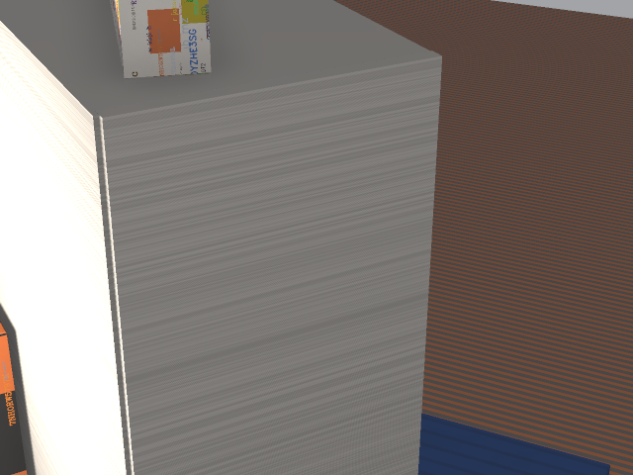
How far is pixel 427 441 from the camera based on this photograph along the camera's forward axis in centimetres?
131.8

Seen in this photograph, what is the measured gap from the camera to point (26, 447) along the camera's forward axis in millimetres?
1137

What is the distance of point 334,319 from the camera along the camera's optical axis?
0.80m

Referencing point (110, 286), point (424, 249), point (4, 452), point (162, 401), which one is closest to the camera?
point (110, 286)

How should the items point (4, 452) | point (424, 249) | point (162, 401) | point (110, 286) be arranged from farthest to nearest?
point (4, 452) → point (424, 249) → point (162, 401) → point (110, 286)

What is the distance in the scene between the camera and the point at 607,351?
2818 millimetres

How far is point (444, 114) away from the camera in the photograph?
13.784 feet

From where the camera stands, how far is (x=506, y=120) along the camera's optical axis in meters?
4.15

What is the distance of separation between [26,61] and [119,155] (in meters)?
0.15

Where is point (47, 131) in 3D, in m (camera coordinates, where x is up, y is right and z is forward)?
(0.071, -0.179, 0.762)

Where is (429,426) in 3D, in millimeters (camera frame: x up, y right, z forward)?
(-221, 133, 1344)

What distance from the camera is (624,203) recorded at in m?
3.55

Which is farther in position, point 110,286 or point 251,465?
point 251,465

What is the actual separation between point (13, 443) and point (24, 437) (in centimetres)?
4.8

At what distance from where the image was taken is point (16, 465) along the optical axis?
109.9 centimetres

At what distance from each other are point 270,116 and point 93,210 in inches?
4.85

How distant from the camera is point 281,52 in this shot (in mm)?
757

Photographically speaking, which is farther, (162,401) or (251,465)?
(251,465)

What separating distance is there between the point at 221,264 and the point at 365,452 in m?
0.23

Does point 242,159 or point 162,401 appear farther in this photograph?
point 162,401

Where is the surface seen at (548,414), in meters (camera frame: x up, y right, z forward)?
(-0.400, 0.525, 2.592)

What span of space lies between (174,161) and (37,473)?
0.54 meters

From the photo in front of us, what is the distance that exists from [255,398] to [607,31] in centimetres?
460.8
